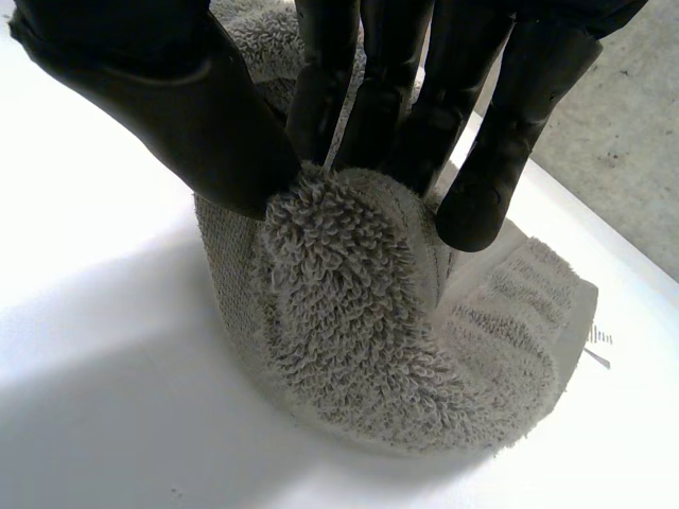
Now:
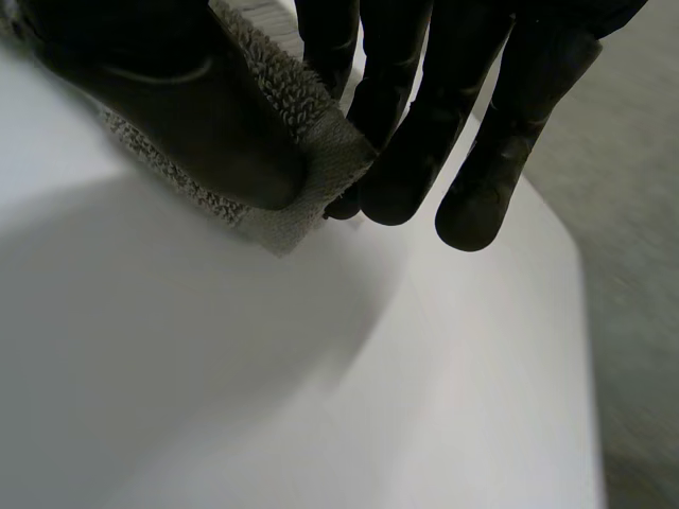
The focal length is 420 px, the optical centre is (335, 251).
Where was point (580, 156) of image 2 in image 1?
out of view
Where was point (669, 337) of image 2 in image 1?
out of view
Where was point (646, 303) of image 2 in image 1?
out of view
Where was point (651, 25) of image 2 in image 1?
out of view
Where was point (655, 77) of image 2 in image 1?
out of view
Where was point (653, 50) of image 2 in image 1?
out of view
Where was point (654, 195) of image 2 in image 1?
out of view
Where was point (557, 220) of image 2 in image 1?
out of view
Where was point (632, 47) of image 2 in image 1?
out of view
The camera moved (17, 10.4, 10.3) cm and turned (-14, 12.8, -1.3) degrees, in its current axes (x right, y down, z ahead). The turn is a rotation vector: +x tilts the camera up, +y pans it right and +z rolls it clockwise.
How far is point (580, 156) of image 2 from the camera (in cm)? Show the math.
Match in image 1: out of view, so can't triangulate
Estimated depth ≈ 53.9 cm
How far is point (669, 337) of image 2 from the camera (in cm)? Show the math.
Match in image 1: out of view, so can't triangulate
Estimated depth ≈ 56.3 cm
